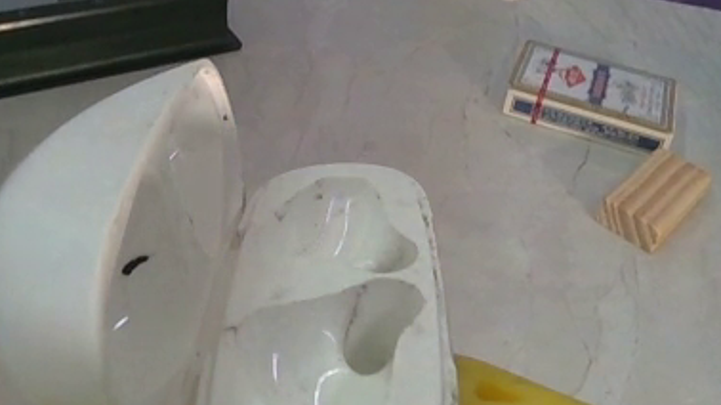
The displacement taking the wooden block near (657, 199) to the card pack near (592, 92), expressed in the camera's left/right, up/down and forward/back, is 0.009 m to the left, 0.052 m up and 0.061 m forward.
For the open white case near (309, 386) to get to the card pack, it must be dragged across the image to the right.
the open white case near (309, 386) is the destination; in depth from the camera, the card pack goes closer
